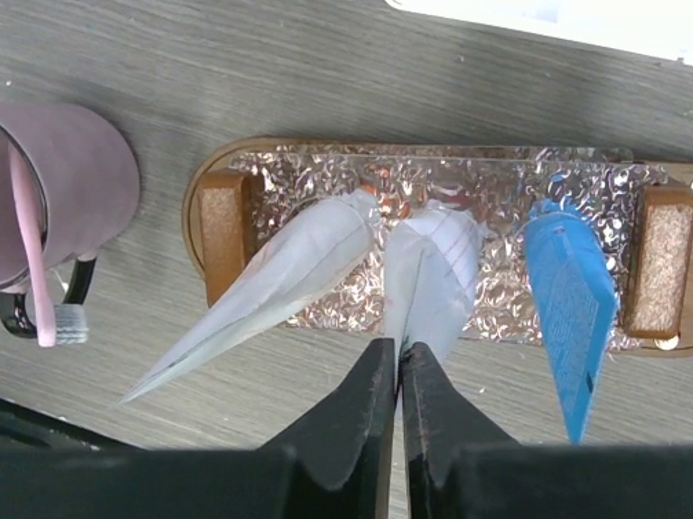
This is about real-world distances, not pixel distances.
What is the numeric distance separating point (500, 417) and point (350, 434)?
29.3cm

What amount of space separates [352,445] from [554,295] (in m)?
0.11

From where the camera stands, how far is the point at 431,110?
0.32 m

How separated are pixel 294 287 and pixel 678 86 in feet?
0.75

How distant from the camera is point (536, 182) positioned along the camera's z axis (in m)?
0.22

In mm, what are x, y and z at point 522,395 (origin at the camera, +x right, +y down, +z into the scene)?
(106, 82, 346)

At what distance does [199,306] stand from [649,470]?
14.40 inches

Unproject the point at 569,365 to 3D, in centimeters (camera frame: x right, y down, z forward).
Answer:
(6.1, 2.9, 15.6)

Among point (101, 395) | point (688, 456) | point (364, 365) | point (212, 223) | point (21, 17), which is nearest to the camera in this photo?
point (688, 456)

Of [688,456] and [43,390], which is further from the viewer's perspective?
[43,390]

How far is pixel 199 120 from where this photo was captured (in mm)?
347

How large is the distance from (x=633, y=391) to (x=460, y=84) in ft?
0.66

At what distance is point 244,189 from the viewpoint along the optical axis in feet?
0.80

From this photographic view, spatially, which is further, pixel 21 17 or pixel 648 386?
pixel 21 17

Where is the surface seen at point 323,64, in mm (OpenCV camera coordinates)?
(-11, -103, 322)

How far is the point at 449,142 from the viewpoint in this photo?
317 mm

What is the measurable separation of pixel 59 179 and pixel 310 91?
0.428 feet

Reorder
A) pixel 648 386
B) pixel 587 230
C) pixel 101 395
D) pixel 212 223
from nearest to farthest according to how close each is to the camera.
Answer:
pixel 587 230 → pixel 212 223 → pixel 648 386 → pixel 101 395

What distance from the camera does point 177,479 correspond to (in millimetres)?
34

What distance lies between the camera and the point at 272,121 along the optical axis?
0.34 m

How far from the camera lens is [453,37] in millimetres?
302

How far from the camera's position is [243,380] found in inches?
15.27

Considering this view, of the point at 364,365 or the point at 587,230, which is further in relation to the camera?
the point at 587,230
